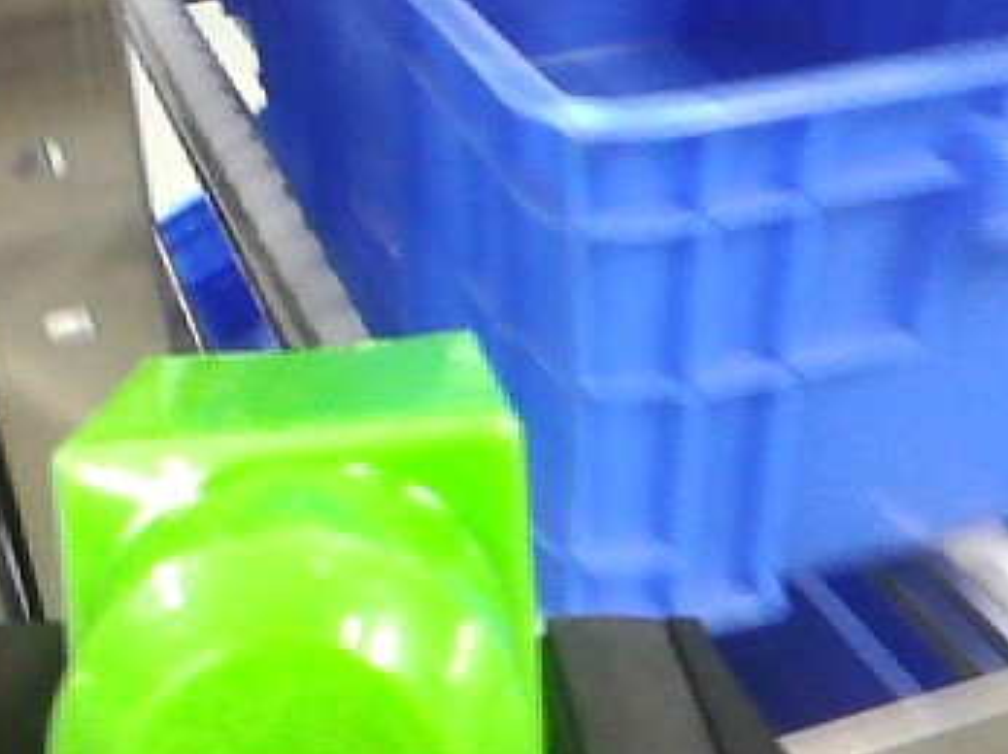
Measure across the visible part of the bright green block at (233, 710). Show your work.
Actual span ~ 3.0 cm
Opposite edges: (56, 719), (539, 696)
Span in pixels = sqrt((539 - 56)**2 + (719 - 696)**2) = 484 px
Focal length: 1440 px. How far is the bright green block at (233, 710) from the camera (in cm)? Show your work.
Distance = focal length * actual span / span in pixels = 1440 * 3.0 / 484 = 8.9 cm
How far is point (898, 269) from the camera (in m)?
0.374
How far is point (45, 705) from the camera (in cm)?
10.0
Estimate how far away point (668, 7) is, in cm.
77.7
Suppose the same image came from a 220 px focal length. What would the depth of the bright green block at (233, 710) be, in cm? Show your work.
Distance = focal length * actual span / span in pixels = 220 * 3.0 / 484 = 1.4 cm
